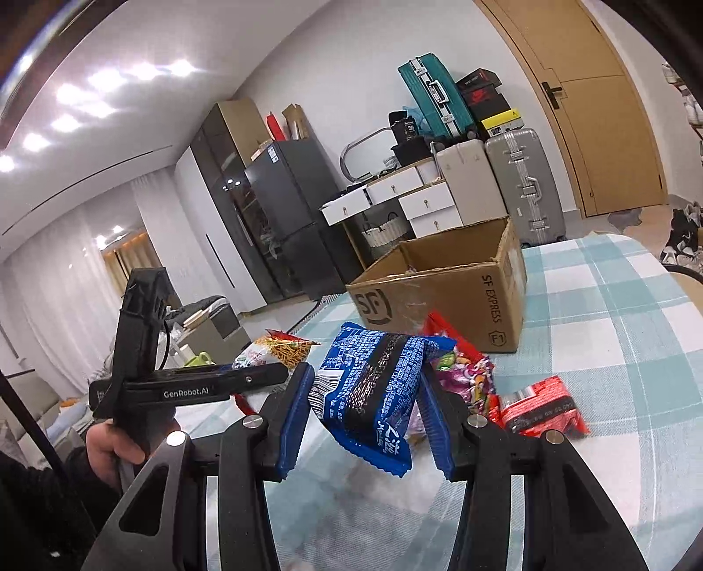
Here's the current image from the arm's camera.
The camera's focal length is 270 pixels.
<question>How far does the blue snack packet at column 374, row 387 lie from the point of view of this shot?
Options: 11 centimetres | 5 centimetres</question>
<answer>11 centimetres</answer>
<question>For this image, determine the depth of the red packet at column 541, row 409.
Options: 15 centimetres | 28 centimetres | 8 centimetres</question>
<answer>15 centimetres</answer>
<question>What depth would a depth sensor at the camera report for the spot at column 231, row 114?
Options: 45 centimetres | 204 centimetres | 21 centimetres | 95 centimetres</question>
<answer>204 centimetres</answer>
